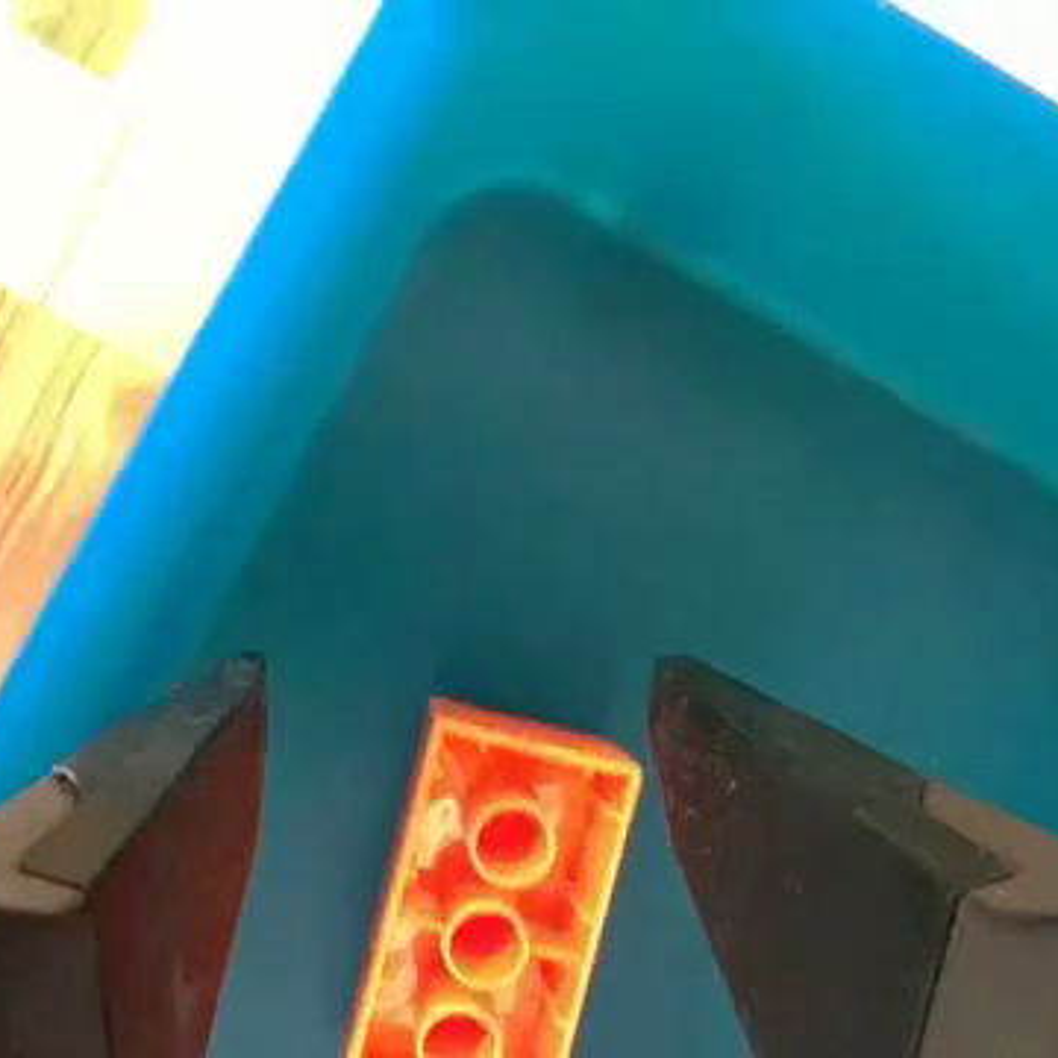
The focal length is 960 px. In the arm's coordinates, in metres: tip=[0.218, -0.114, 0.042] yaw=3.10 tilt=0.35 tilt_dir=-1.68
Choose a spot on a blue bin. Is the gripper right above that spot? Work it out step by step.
Blue bin: at (739, 357)
Spot straight below the gripper: (438, 646)
Error right in the image ~ 0.053 m
Error up in the image ~ 0.051 m
Image right, in the arm's axes = (cos(yaw), sin(yaw)) = (cos(3.10), sin(3.10)) = (-0.999, 0.042)
Image up, in the arm's axes = (-sin(yaw), cos(yaw)) = (-0.042, -0.999)
Move = error right * image right + error up * image up = 0.053 * (-0.999, 0.042) + 0.051 * (-0.042, -0.999) = (-0.055, -0.049) m
Target = tip + move = (0.218, -0.114) + (-0.055, -0.049) = (0.163, -0.163) m
Length of the move = sqrt((-0.055)**2 + (-0.049)**2) = 0.074 m
Lined up (within 0.02 m)? 0.074 >= 0.02, so no
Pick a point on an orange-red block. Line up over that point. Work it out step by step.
Orange-red block: at (521, 797)
Spot straight below the gripper: (438, 646)
Error right in the image ~ 0.011 m
Error up in the image ~ -0.020 m
Image right, in the arm's axes = (cos(yaw), sin(yaw)) = (cos(3.10), sin(3.10)) = (-0.999, 0.042)
Image up, in the arm's axes = (-sin(yaw), cos(yaw)) = (-0.042, -0.999)
Move = error right * image right + error up * image up = 0.011 * (-0.999, 0.042) + (-0.020) * (-0.042, -0.999) = (-0.010, 0.020) m
Target = tip + move = (0.218, -0.114) + (-0.010, 0.020) = (0.208, -0.094) m
Length of the move = sqrt((-0.010)**2 + 0.020**2) = 0.022 m
Lined up already (within 0.02 m)? 0.022 >= 0.02, so no
